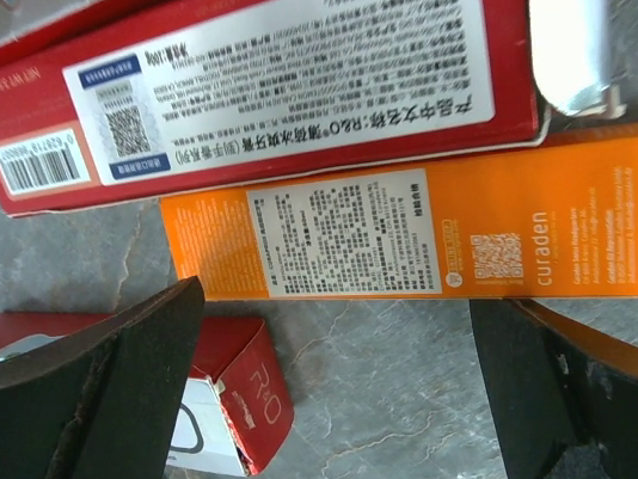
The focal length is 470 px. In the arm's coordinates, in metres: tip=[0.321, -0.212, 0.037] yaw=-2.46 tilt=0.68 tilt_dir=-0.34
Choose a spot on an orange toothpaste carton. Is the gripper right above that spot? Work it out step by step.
Orange toothpaste carton: at (602, 210)
Spot straight below the gripper: (334, 288)
Gap right in the image ≈ 0.070 m
Gap up in the image ≈ 0.036 m
Image right, in the arm's axes = (cos(yaw), sin(yaw)) = (cos(-2.46), sin(-2.46)) = (-0.777, -0.630)
Image up, in the arm's axes = (-sin(yaw), cos(yaw)) = (0.630, -0.777)
Move = gap right × image right + gap up × image up = 0.070 × (-0.777, -0.630) + 0.036 × (0.630, -0.777) = (-0.032, -0.072) m
New position = tip + move = (0.321, -0.212) + (-0.032, -0.072) = (0.289, -0.284) m
Length of the move = √((-0.032)² + (-0.072)²) = 0.079 m
Lined up (within 0.02 m)? 0.079 ≥ 0.02, so no
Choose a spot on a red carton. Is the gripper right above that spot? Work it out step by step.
Red carton: at (353, 54)
Spot straight below the gripper: (334, 288)
Gap right in the image ≈ 0.013 m
Gap up in the image ≈ 0.069 m
Image right, in the arm's axes = (cos(yaw), sin(yaw)) = (cos(-2.46), sin(-2.46)) = (-0.777, -0.630)
Image up, in the arm's axes = (-sin(yaw), cos(yaw)) = (0.630, -0.777)
Move = gap right × image right + gap up × image up = 0.013 × (-0.777, -0.630) + 0.069 × (0.630, -0.777) = (0.033, -0.062) m
New position = tip + move = (0.321, -0.212) + (0.033, -0.062) = (0.354, -0.274) m
Length of the move = √(0.033² + (-0.062)²) = 0.070 m
Lined up (within 0.02 m)? 0.070 ≥ 0.02, so no
